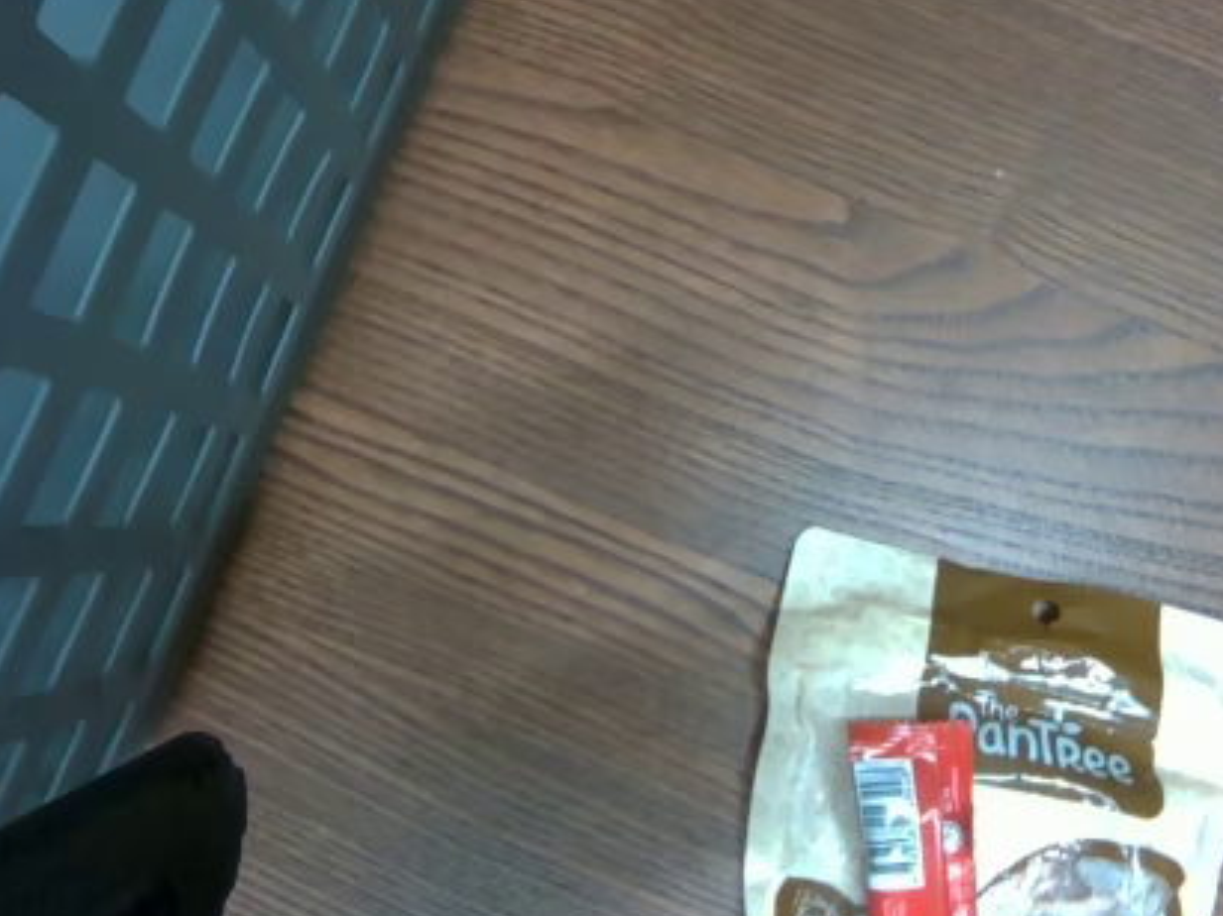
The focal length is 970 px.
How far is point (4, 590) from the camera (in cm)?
17.8
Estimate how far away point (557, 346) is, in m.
0.302
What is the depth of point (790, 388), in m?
0.302
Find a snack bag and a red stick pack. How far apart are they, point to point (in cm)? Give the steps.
Snack bag: pixel (1114, 694), depth ≈ 27.7 cm
Red stick pack: pixel (909, 756), depth ≈ 26.0 cm
Difference in the image plane ≈ 6.3 cm
Depth difference = 27.7 - 26.0 = 1.7 cm
Distance = √(difference in the image plane² + depth difference²) = √(6.3² + 1.7²) = 6.5 cm
